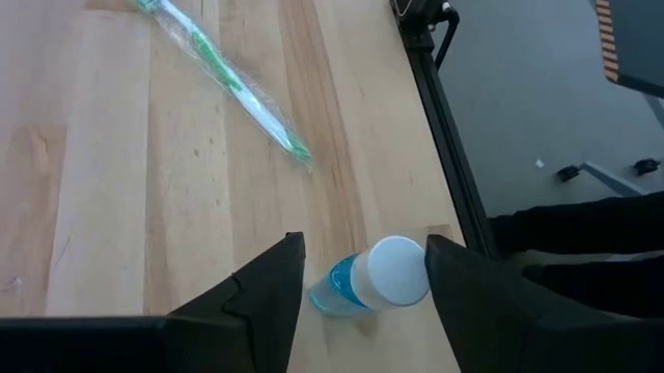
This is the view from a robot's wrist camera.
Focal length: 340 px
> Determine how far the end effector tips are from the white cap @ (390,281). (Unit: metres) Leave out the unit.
0.013
